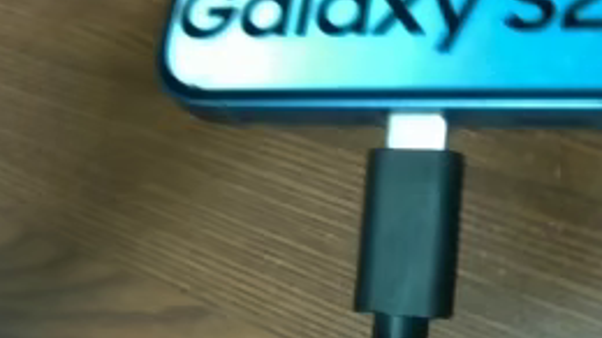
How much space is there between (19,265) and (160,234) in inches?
3.21

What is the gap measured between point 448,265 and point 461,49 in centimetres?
2.5

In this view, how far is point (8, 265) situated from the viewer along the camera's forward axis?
385 millimetres

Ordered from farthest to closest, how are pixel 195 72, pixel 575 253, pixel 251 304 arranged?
1. pixel 251 304
2. pixel 575 253
3. pixel 195 72

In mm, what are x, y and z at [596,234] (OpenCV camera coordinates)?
(107, 24, 260)

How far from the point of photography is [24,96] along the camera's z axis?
417 mm

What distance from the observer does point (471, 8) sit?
88mm

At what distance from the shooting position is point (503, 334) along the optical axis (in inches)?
10.42

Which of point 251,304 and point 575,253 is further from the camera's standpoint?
point 251,304

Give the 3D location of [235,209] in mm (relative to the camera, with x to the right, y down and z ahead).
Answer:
(-27, 18, 334)

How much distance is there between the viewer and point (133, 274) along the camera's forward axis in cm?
34.9

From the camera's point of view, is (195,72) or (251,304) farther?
(251,304)

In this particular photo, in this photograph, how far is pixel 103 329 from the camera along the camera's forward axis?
347mm

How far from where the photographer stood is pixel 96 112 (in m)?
0.390

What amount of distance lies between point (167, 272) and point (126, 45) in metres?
0.124

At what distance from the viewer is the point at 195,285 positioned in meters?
0.331

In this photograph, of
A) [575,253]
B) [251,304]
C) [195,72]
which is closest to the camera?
[195,72]

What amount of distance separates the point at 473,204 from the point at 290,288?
3.24 inches

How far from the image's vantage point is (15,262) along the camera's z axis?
384mm

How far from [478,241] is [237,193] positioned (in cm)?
11.1

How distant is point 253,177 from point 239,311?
58 millimetres

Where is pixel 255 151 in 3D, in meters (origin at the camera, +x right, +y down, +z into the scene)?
(-0.018, -0.008, 0.338)
